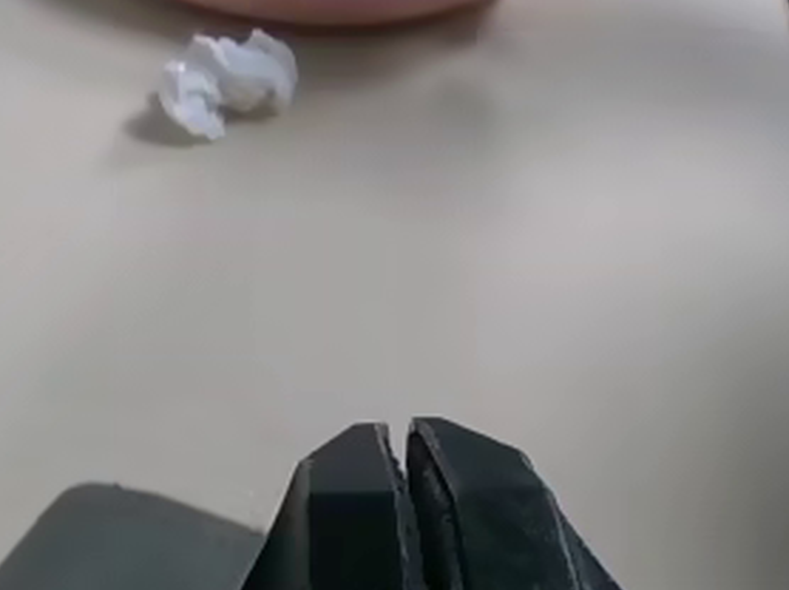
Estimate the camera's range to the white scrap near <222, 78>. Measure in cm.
The depth is 33.5 cm.

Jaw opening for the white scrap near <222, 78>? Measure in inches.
Best guess: 0.9 in.

